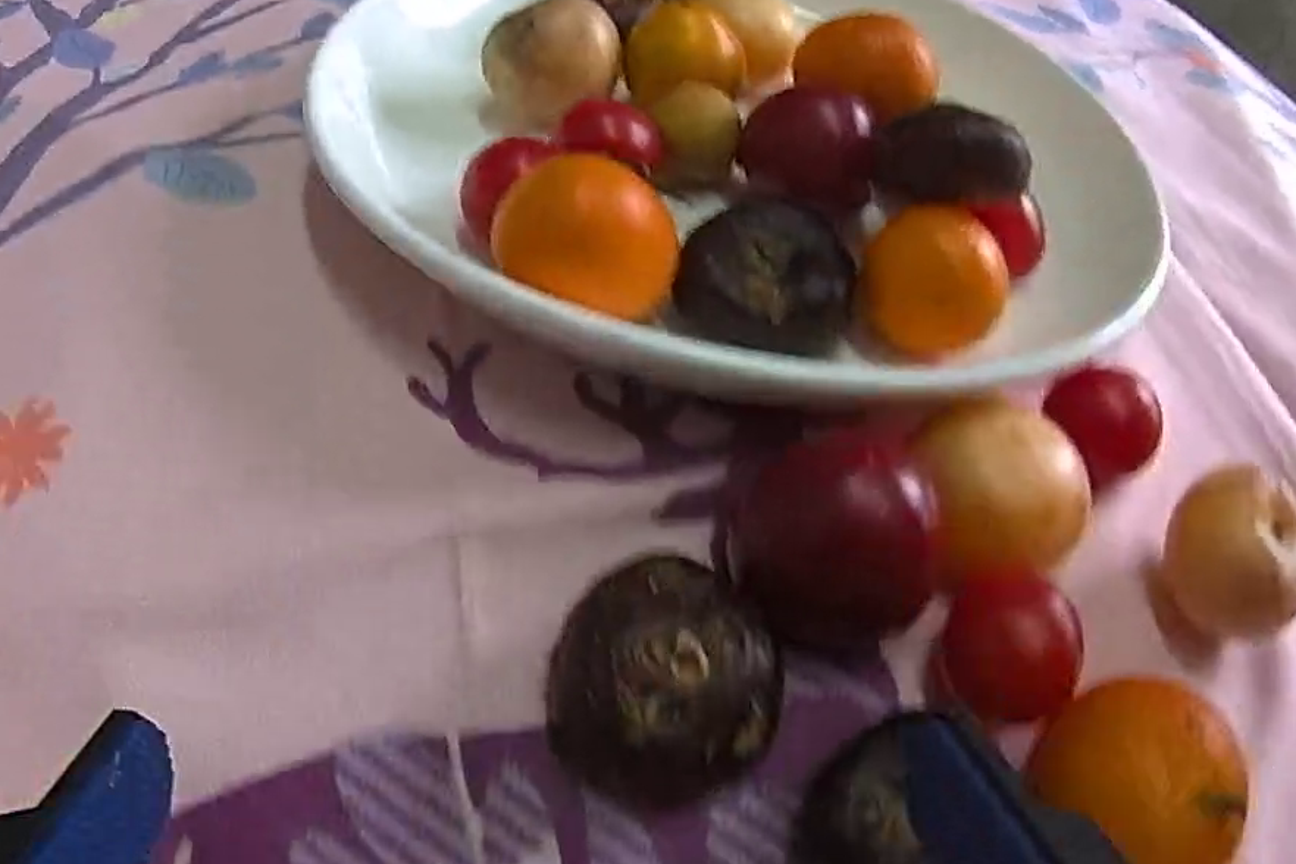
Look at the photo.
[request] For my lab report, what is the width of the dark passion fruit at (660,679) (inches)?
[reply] 1.6 inches
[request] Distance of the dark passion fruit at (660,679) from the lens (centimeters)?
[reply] 14.2 centimeters
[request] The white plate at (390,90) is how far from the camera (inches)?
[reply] 10.1 inches
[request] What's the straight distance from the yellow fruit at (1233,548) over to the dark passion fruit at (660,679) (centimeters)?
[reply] 13.2 centimeters
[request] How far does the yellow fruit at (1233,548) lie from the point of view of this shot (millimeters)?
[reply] 152 millimeters
